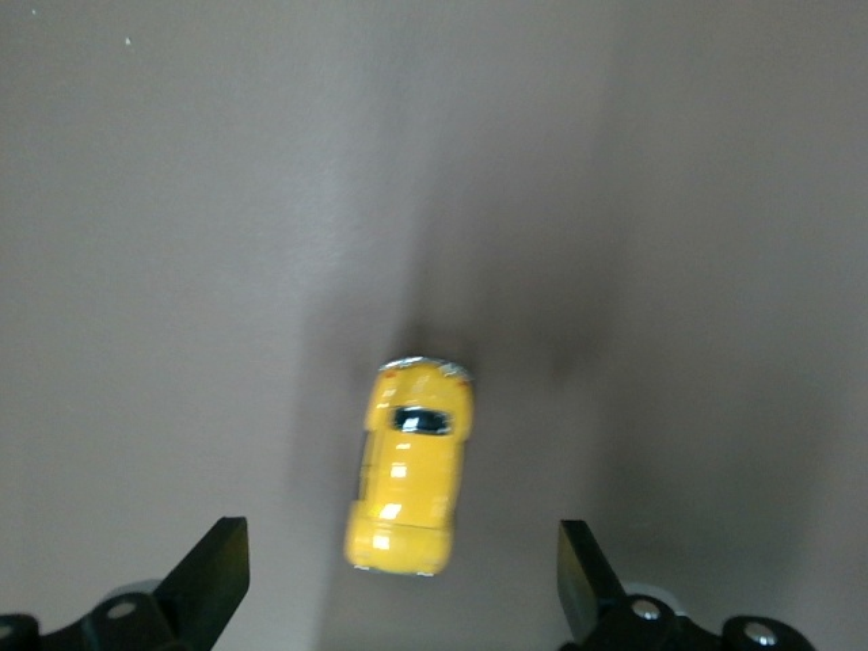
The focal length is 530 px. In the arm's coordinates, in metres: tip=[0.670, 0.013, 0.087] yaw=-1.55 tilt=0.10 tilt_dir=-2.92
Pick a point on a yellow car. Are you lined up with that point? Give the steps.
Yellow car: pixel (421, 410)
Going straight down, the gripper lands at: (410, 464)
Gap right in the image ≈ 0.004 m
Gap up in the image ≈ 0.022 m
Image right, in the arm's axes = (cos(yaw), sin(yaw)) = (cos(-1.55), sin(-1.55)) = (0.021, -1.000)
Image up, in the arm's axes = (-sin(yaw), cos(yaw)) = (1.000, 0.021)
Move = gap right * image right + gap up * image up = 0.004 * (0.021, -1.000) + 0.022 * (1.000, 0.021) = (0.022, -0.004) m
Goal = tip + move = (0.670, 0.013) + (0.022, -0.004) = (0.692, 0.009) m
Distance to move = sqrt(0.022^2 + (-0.004)^2) = 0.022 m
Lined up (within 0.02 m)? 0.022 >= 0.02, so no
